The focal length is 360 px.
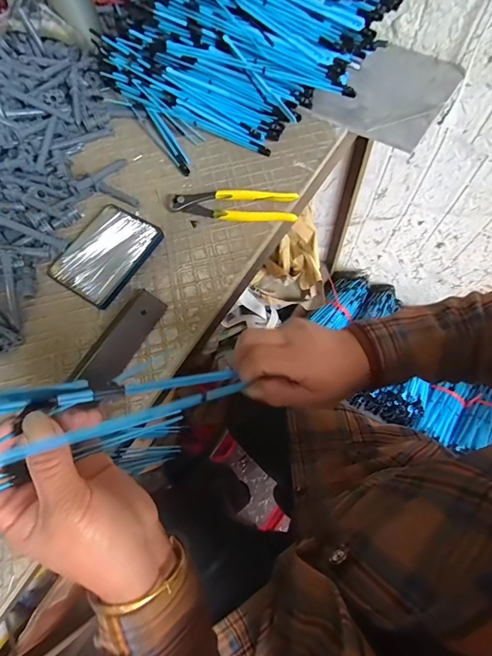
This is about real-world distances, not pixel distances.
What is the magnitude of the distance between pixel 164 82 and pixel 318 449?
580 millimetres

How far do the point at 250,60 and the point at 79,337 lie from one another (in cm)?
42.1

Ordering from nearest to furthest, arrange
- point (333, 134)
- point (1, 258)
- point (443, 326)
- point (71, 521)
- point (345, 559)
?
point (71, 521), point (345, 559), point (443, 326), point (1, 258), point (333, 134)

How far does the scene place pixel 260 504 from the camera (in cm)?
102.8

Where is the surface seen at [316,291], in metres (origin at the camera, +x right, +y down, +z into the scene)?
(0.196, -0.100, 0.993)

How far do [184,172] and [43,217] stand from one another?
7.74 inches

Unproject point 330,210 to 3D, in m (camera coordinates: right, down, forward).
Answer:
(0.227, -0.314, 0.961)

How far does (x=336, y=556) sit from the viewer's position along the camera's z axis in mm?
260

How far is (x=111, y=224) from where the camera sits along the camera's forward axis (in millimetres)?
475

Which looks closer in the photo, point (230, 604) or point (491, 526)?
point (491, 526)

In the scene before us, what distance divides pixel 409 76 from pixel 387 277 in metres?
0.564

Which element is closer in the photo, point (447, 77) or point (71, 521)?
point (71, 521)

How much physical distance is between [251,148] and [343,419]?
425 millimetres

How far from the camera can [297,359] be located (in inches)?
10.74

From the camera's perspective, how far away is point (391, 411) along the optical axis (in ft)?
3.254

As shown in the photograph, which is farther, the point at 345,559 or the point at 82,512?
the point at 345,559

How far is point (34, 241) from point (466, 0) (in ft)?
2.161

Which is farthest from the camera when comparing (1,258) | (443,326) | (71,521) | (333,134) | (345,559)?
(333,134)

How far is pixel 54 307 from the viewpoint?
17.39 inches

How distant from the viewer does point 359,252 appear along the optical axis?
1.029 metres

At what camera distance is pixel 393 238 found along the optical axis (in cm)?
91.0

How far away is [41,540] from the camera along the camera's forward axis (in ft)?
0.658

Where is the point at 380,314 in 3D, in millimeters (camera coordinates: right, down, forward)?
(378, -38, 1009)
